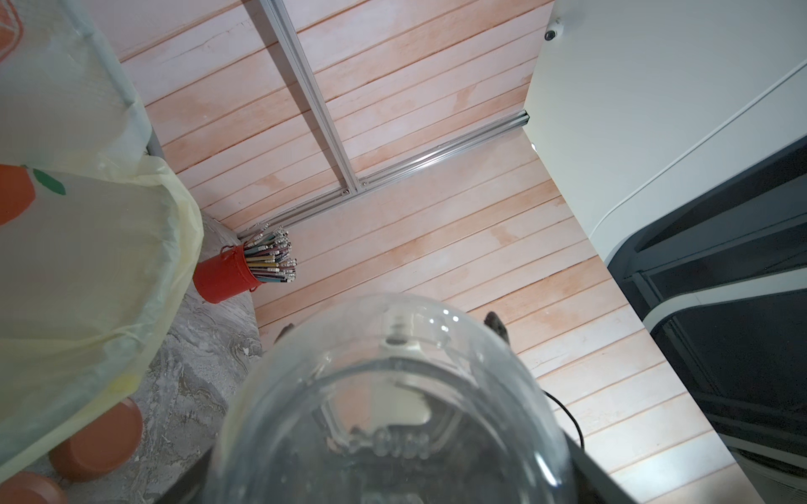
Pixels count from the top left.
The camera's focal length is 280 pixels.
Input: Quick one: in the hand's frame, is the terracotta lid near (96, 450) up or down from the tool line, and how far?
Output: down 0.227 metres
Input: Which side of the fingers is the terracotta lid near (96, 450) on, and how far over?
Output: left 0.328 metres
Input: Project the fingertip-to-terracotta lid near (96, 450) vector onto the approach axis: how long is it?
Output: 0.124 metres
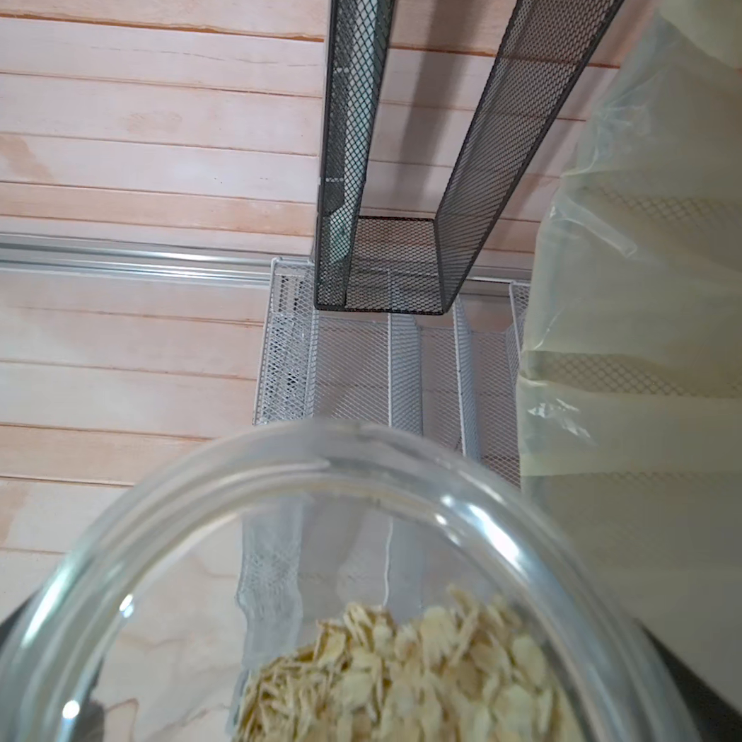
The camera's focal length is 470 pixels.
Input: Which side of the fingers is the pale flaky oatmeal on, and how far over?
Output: right 0.016 metres
